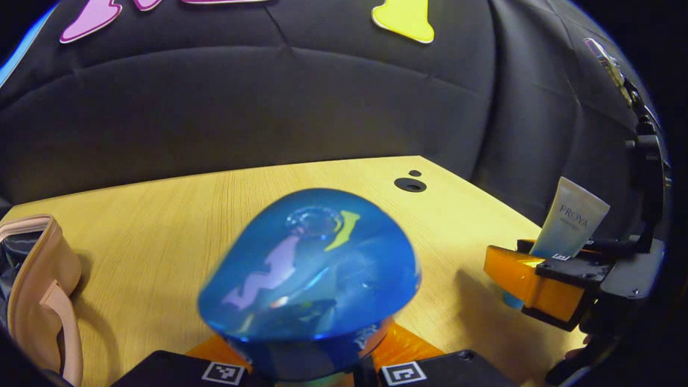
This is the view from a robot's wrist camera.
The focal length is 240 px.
Euclidean the surface at column 375, row 71–the surface at column 258, row 341: 43 cm
farthest of the surface at column 473, row 121 and the surface at column 291, row 83: the surface at column 473, row 121
the surface at column 470, row 253 observed depth: 25 cm
